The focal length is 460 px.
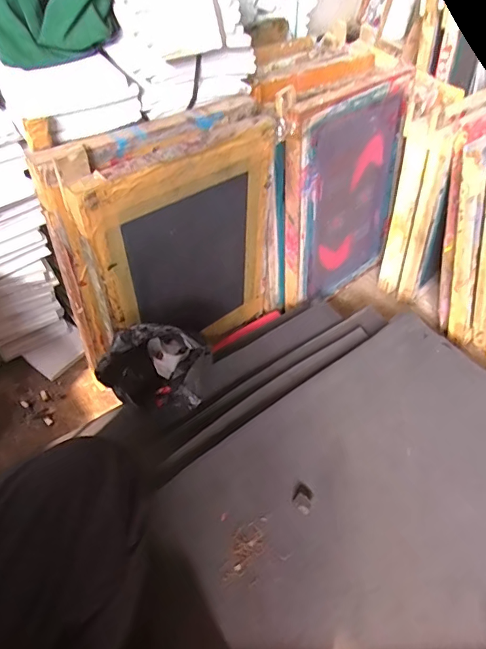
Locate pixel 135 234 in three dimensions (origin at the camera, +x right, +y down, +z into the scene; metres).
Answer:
(-0.157, -0.131, 0.670)

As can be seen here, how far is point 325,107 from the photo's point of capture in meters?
0.79

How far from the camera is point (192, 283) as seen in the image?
32.16 inches

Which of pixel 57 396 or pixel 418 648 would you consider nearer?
pixel 418 648

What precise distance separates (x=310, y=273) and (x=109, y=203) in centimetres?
50.5

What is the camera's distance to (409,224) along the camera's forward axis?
100.9 cm

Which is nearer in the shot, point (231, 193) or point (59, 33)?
point (59, 33)

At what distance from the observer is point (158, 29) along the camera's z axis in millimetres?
605

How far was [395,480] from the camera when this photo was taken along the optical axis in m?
0.69

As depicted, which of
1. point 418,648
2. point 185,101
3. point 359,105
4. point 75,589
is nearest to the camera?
point 75,589

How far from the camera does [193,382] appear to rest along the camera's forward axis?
65.5cm

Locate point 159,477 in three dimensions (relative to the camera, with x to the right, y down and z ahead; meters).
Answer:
(-0.116, 0.212, 0.637)

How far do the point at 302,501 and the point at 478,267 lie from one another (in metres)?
0.62

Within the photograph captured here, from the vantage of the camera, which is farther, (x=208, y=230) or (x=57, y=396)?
(x=57, y=396)

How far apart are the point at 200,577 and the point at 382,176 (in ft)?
2.83

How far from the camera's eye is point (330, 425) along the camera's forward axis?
724mm

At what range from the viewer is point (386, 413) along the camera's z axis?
2.511ft

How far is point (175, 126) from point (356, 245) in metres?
0.55

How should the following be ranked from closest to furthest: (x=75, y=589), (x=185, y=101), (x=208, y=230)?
1. (x=75, y=589)
2. (x=185, y=101)
3. (x=208, y=230)

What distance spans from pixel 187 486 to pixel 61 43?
1.989 ft

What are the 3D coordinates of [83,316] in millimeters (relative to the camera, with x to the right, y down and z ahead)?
(-261, -13, 752)

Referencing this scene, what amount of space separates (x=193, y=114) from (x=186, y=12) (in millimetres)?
129

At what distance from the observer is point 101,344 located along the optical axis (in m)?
0.81
